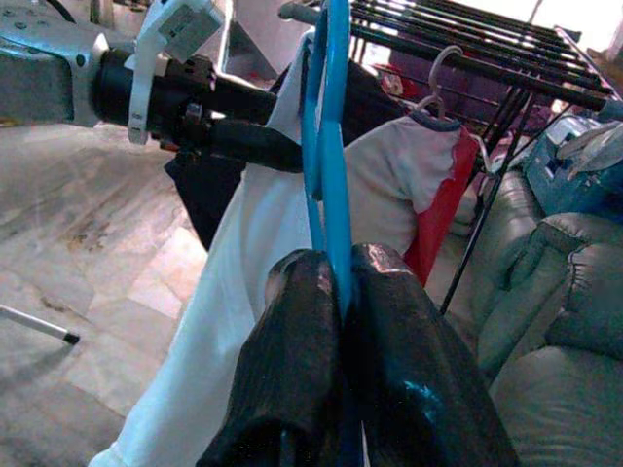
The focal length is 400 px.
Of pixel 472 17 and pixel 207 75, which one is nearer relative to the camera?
pixel 207 75

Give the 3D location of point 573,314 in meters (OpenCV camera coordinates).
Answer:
(0.453, 0.142, 0.665)

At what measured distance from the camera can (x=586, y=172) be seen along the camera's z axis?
3.068 ft

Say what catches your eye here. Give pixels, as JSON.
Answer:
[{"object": "drying rack", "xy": [467, 50]}]

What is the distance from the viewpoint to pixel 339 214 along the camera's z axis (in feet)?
0.283

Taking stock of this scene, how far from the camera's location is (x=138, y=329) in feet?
3.215

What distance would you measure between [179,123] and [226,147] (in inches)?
1.27

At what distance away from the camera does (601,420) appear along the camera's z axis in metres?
0.543

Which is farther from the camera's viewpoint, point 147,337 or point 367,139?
point 147,337

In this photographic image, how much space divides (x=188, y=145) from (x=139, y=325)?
87.1 cm

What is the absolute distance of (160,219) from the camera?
4.412 feet

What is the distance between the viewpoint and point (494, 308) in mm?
1082

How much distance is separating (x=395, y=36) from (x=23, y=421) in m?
1.006

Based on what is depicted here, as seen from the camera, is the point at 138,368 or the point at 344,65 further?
the point at 138,368

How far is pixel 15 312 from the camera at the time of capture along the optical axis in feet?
2.837

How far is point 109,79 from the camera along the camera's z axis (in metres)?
0.231

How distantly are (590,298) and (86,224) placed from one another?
1.350 metres

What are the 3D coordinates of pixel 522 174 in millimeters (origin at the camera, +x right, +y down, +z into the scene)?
(735, -203, 1342)
